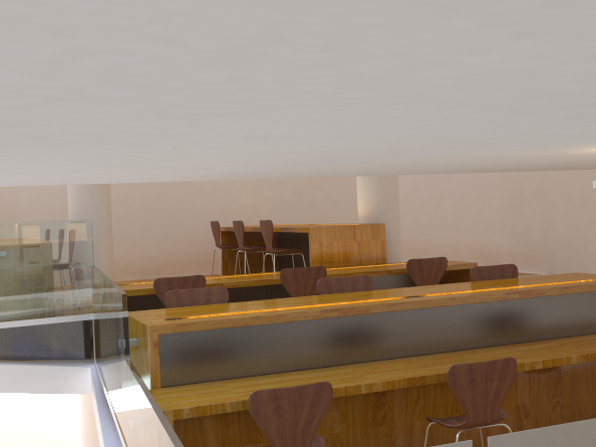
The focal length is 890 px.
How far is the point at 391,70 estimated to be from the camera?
0.67 meters

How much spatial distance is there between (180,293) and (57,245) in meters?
2.30

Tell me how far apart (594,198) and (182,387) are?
5.09 m

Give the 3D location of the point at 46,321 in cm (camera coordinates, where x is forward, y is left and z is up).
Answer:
(733, 200, -79)

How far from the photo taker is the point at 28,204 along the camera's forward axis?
1084 centimetres

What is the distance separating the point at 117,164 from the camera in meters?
1.68

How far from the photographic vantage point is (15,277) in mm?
7237

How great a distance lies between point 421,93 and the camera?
2.66 ft

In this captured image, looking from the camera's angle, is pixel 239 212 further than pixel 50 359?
Yes

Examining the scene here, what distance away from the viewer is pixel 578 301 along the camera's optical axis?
17.6 ft

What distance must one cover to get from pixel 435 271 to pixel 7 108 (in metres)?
6.79

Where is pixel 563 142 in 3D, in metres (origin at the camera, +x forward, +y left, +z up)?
(1.56, -0.48, 0.15)

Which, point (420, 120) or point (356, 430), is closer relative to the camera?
point (420, 120)

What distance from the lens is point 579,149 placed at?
181 cm

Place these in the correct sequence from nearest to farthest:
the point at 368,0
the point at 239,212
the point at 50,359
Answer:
1. the point at 368,0
2. the point at 50,359
3. the point at 239,212

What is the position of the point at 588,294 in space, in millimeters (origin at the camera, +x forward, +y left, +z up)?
(5395, -1796, -442)

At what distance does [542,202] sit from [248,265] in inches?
141

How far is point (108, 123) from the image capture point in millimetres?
961

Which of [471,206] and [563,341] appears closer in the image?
[563,341]

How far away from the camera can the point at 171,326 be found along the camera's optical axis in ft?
14.8

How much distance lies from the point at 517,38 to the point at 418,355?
15.0ft

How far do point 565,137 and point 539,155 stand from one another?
554 mm

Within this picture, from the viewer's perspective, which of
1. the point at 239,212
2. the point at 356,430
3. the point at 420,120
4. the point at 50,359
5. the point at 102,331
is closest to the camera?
the point at 420,120
